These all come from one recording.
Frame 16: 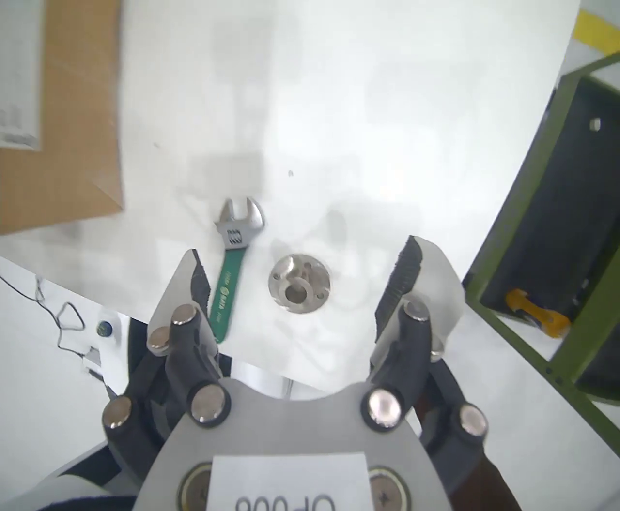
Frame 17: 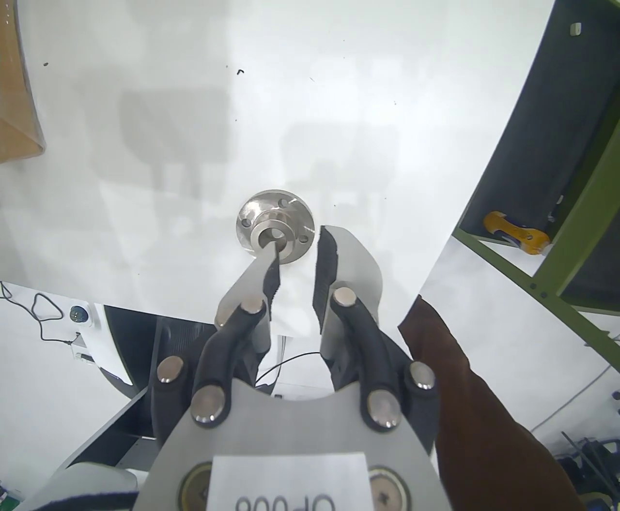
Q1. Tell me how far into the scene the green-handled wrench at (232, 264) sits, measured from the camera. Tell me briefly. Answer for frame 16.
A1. Depth: 214 millimeters.

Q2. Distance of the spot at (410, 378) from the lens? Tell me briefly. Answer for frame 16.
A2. Maybe 65 millimeters.

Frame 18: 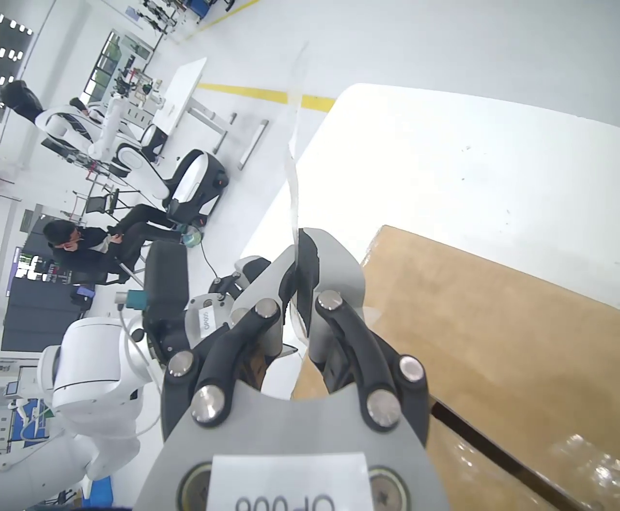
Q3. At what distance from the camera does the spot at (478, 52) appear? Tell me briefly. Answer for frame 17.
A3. Roughly 117 millimeters from the viewpoint.

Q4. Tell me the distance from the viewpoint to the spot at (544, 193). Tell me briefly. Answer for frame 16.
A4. 559 millimeters.

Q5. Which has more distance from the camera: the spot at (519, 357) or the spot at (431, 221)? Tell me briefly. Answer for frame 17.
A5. It would be the spot at (519, 357).

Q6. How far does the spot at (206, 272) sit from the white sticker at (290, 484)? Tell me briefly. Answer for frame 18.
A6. Around 2133 millimeters, point to point.

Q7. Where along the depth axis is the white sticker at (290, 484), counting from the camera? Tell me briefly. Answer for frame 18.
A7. Maybe 44 millimeters.

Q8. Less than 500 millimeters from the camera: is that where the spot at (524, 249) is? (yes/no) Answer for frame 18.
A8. Yes

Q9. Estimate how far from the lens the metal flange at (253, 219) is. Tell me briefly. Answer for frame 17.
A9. Close to 162 millimeters.

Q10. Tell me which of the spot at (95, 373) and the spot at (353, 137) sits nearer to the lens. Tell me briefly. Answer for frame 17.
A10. The closer one is the spot at (353, 137).

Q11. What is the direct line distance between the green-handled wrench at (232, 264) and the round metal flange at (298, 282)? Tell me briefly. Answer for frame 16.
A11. That's roughly 66 millimeters.

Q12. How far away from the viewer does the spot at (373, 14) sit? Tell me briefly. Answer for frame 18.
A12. Approximately 1407 millimeters.

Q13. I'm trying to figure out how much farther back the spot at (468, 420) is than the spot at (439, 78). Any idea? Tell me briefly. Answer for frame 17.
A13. My estimate is 303 millimeters.

